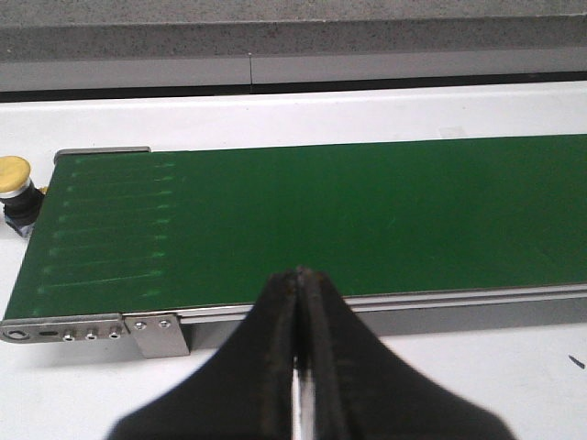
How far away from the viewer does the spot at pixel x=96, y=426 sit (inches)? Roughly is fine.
Approx. 12 inches.
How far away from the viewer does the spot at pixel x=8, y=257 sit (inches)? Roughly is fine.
Approx. 16 inches.
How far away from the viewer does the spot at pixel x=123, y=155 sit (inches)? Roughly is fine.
Approx. 15 inches.
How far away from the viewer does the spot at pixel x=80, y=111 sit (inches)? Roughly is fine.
Approx. 20 inches.
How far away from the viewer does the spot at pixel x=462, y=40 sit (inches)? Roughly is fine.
Approx. 20 inches.
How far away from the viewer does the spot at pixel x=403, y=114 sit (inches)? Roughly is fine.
Approx. 21 inches.
